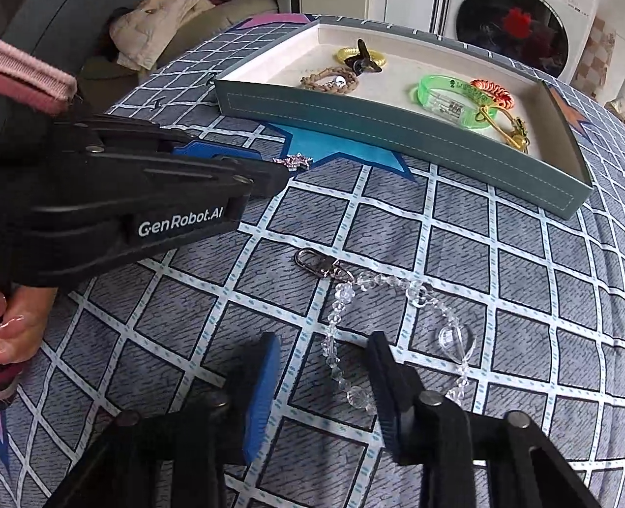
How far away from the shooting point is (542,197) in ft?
0.530

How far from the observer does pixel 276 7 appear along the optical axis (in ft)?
2.945

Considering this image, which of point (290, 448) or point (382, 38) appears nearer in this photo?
point (290, 448)

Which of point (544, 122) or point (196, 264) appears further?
point (544, 122)

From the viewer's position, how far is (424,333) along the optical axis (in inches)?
5.02

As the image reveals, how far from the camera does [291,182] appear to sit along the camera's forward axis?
7.11 inches

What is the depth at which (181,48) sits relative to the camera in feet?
2.571

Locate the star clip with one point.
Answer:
(295,162)

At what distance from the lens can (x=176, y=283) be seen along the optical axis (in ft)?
0.477

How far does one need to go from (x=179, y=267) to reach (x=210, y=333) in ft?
0.140

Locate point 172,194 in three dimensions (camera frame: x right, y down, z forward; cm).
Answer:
(-3.5, -1.5, 6.9)

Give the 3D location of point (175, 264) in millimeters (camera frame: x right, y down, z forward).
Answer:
(-74, 5, 152)

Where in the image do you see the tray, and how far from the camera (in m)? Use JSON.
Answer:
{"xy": [402, 136], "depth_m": 0.182}

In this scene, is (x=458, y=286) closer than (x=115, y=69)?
Yes

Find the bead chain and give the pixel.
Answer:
(379, 318)

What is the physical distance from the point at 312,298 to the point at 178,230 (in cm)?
7.9

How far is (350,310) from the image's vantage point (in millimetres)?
136

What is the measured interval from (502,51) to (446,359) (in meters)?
1.347

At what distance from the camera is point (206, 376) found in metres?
0.120

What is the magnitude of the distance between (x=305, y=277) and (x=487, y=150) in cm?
13.6
